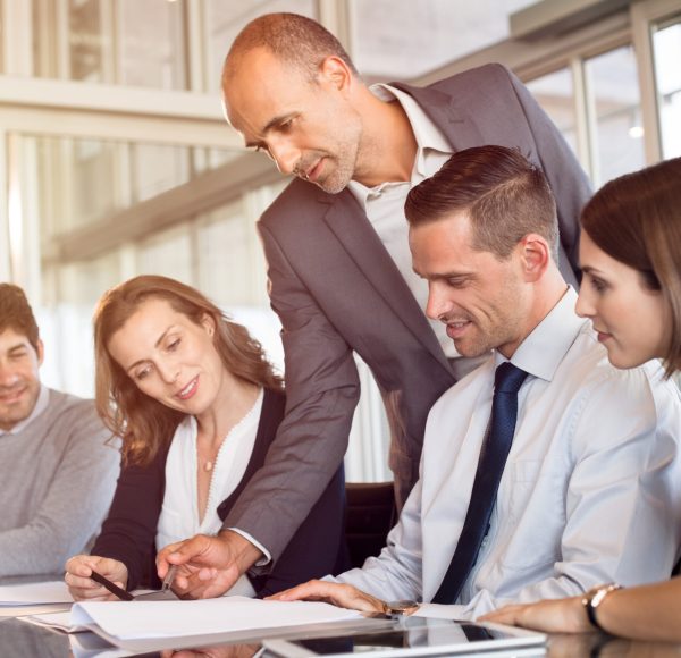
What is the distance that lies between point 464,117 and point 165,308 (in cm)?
85

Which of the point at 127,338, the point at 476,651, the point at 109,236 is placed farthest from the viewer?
the point at 109,236

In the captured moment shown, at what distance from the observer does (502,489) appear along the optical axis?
69.2 inches

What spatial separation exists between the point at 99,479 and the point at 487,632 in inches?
76.5

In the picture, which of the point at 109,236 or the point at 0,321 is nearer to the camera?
the point at 0,321

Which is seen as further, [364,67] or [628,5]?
[364,67]

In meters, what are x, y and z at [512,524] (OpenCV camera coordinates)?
(0.26, 0.29, 1.73)

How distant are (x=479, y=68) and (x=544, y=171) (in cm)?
29

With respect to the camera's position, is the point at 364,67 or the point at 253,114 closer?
the point at 253,114

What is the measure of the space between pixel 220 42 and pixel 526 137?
9.33 ft

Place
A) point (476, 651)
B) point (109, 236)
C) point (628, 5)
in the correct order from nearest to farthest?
1. point (476, 651)
2. point (628, 5)
3. point (109, 236)

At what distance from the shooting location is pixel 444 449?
6.49 feet

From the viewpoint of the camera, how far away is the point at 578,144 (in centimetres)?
406

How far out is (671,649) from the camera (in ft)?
3.76

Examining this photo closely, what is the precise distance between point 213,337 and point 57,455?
714 mm

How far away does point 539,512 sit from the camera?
5.51 feet

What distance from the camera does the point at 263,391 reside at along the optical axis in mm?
2709

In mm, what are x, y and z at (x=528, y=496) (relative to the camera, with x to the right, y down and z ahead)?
(279, 249, 1713)

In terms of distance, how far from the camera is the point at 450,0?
15.5 ft

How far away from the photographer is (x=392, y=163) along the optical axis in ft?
7.77

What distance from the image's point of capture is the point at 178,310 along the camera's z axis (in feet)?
8.91

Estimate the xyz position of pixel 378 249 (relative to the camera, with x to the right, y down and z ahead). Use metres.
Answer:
(0.08, -0.17, 2.39)

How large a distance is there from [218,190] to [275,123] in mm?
2733
